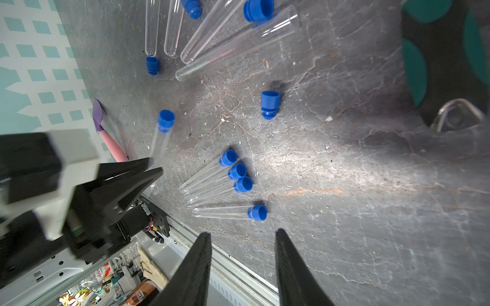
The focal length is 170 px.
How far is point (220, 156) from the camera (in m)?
0.22
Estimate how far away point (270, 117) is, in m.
0.15
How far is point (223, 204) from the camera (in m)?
0.25
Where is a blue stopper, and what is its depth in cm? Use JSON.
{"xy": [257, 212], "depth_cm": 19.0}
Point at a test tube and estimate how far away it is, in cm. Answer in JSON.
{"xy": [240, 213], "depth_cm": 23.2}
